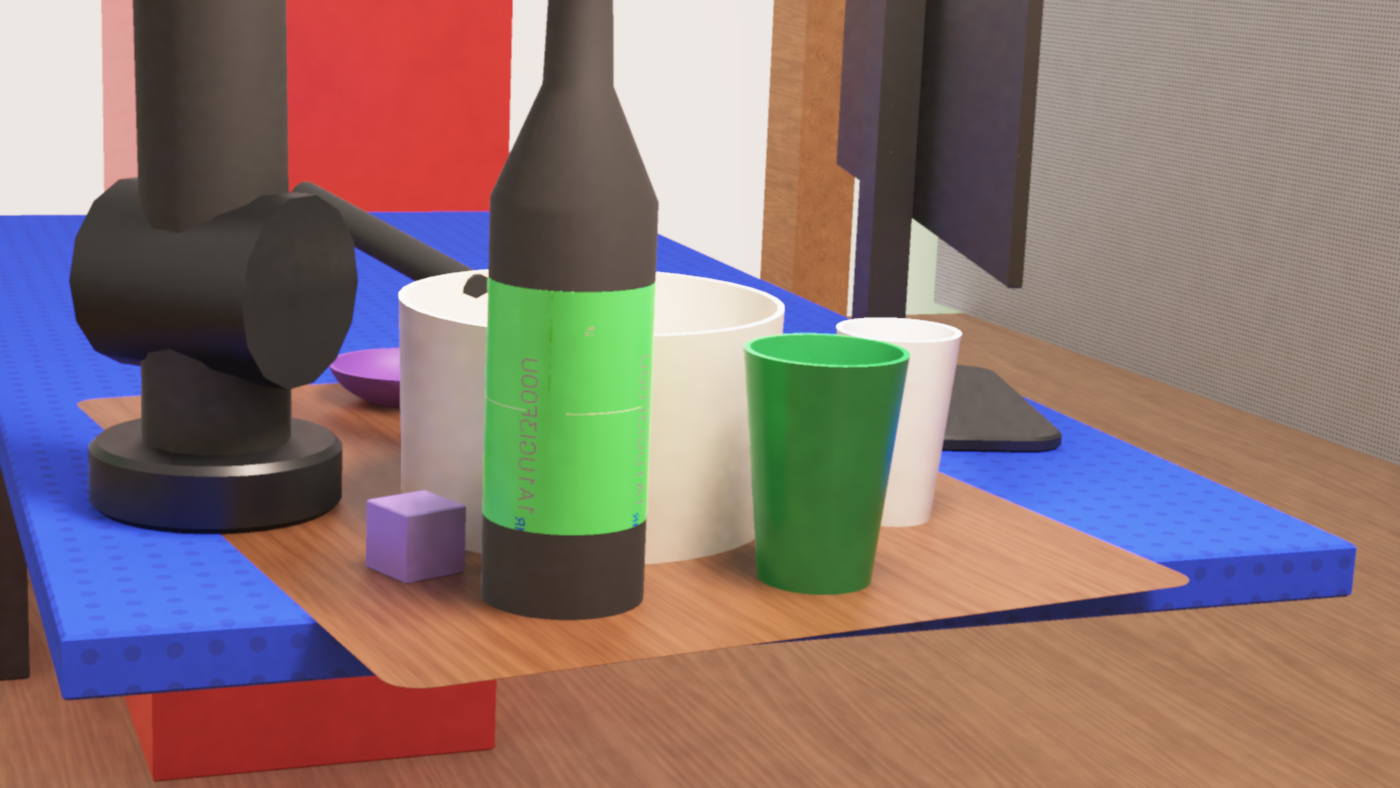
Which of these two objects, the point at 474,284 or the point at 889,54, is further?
the point at 889,54

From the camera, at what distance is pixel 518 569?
1005 mm

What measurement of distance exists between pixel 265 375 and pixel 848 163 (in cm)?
64.8

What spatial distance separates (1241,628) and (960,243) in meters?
2.53

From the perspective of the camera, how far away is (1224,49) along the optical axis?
208.22 inches

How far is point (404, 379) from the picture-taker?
1.14m

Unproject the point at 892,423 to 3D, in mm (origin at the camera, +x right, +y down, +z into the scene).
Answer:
(91, 14, 1051)

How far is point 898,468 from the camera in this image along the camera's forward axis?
1173 mm

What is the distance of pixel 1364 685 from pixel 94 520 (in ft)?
8.68

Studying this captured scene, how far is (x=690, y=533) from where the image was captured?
1104mm

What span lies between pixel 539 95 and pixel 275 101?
18.9 centimetres

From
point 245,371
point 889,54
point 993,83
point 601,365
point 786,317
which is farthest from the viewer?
point 786,317

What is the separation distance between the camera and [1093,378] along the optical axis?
559.4 cm

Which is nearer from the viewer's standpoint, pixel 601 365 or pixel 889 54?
pixel 601 365

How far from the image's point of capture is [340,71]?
2.71 meters

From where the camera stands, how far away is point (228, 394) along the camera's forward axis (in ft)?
3.69

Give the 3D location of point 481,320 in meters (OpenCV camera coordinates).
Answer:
(-0.121, -0.041, 1.235)
